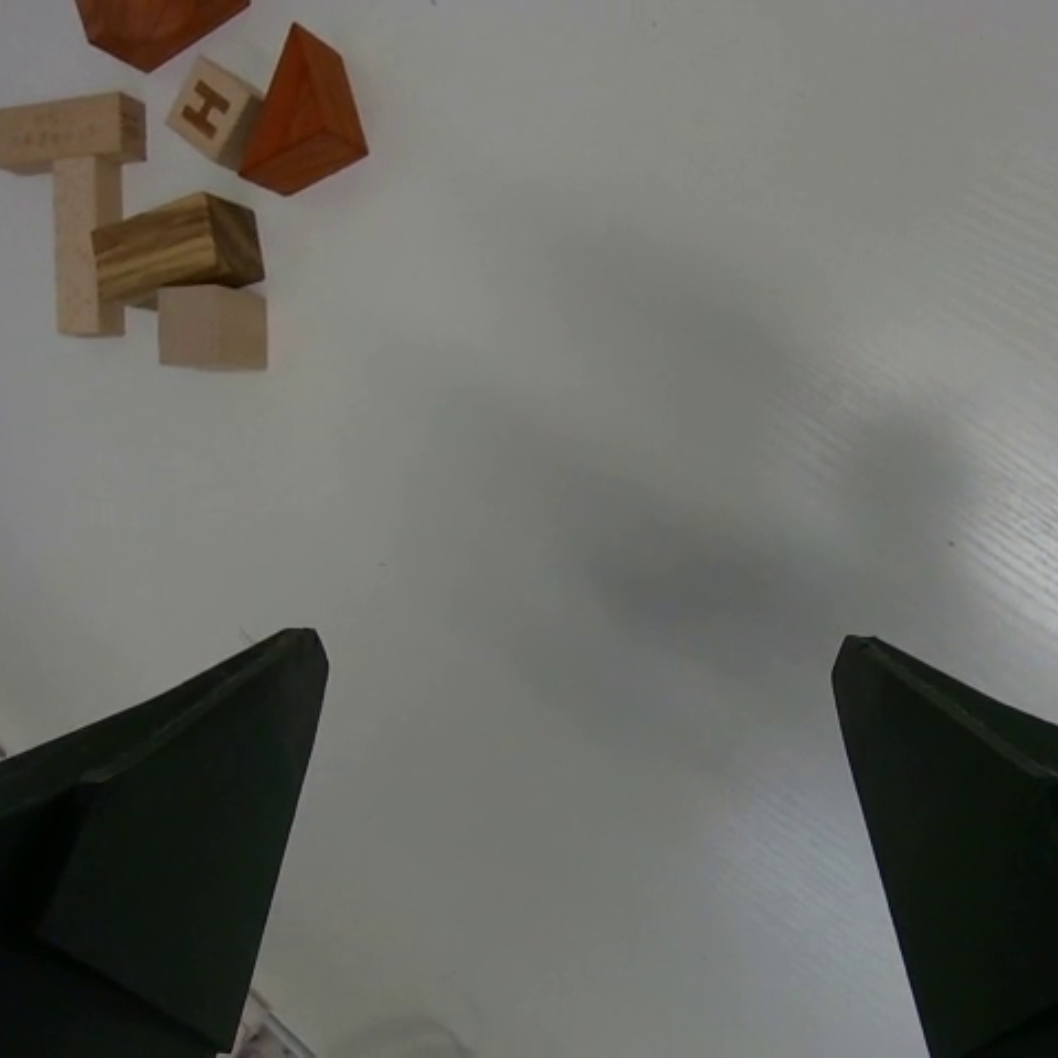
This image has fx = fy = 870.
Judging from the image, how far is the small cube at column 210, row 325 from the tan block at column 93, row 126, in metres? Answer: It comes to 0.115 m.
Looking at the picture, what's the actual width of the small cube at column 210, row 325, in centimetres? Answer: 4.0 cm, roughly.
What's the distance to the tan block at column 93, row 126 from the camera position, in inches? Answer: About 14.3 in.
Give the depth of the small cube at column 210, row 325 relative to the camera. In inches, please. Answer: It's roughly 13.2 in from the lens.
